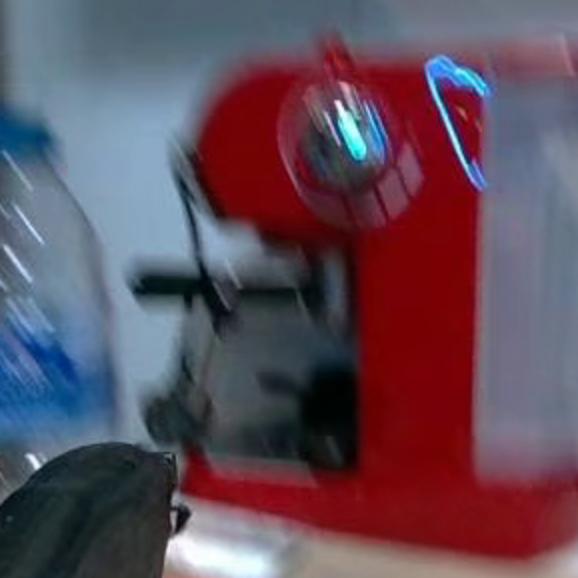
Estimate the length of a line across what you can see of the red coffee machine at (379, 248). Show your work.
Physical size ≈ 25.7 cm
Opposite edges: (357, 535), (396, 48)
Size in the image = √((396 − 357)² + (535 − 48)²) = 489 px
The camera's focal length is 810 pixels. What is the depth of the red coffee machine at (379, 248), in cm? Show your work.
Distance from the camera = focal length × physical size ÷ size in the image = 810 × 25.7 ÷ 489 = 42.6 cm
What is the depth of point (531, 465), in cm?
43.2
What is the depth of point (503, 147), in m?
0.409
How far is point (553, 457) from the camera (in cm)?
43.6
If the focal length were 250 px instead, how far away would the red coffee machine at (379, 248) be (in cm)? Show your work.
Distance from the camera = focal length × physical size ÷ size in the image = 250 × 25.7 ÷ 489 = 13.1 cm
